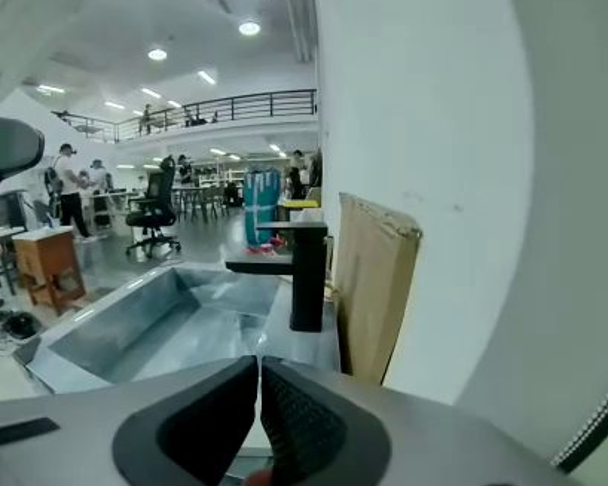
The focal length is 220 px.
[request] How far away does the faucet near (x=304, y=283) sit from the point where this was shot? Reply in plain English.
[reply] The camera sees the faucet near (x=304, y=283) at a depth of 338 mm.
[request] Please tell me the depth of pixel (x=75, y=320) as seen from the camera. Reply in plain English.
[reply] The distance from the camera to pixel (x=75, y=320) is 285 mm.
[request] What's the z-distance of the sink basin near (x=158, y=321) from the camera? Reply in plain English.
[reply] The camera depth at the sink basin near (x=158, y=321) is 506 mm.
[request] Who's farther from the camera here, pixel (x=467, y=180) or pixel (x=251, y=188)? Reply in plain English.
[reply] Of pixel (x=467, y=180) and pixel (x=251, y=188), the one farther from the camera is pixel (x=251, y=188).
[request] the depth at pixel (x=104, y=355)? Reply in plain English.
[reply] The range from the camera to pixel (x=104, y=355) is 327 mm.
